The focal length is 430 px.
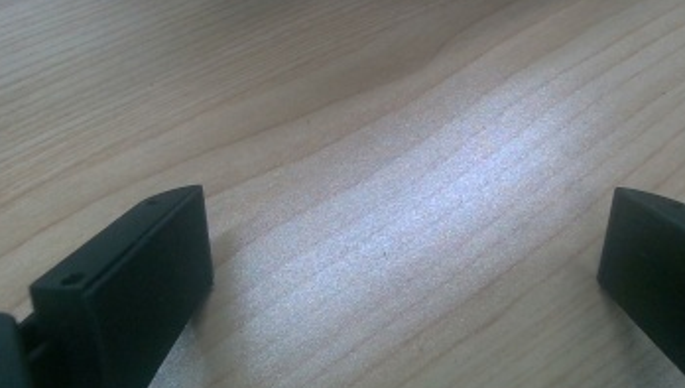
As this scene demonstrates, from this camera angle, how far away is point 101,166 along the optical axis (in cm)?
15.3

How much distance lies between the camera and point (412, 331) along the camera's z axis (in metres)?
0.122

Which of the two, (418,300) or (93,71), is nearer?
(418,300)

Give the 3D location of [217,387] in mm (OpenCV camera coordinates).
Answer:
(-29, 45, 102)

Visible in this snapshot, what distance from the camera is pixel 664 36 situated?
16.5cm

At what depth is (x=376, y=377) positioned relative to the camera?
0.116 m

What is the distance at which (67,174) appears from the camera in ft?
0.501

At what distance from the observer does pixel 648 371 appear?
0.313 ft

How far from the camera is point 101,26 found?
0.604ft

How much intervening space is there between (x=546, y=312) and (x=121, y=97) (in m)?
0.166

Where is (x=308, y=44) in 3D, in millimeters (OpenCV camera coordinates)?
(-14, -61, 173)

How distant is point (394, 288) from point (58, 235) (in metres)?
0.102

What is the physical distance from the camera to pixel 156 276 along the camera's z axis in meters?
0.082

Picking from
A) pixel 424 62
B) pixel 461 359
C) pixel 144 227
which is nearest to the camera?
pixel 144 227

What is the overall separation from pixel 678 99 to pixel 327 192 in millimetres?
135

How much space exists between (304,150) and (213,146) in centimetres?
3.2

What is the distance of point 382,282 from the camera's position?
12.9 cm

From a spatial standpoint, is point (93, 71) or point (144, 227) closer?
point (144, 227)

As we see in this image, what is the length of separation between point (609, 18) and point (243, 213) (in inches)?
6.60

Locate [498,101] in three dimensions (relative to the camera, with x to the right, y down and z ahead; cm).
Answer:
(5.8, -3.4, 15.5)

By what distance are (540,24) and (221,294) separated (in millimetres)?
160

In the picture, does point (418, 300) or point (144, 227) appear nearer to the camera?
point (144, 227)

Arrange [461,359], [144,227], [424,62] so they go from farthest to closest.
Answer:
[424,62] → [461,359] → [144,227]
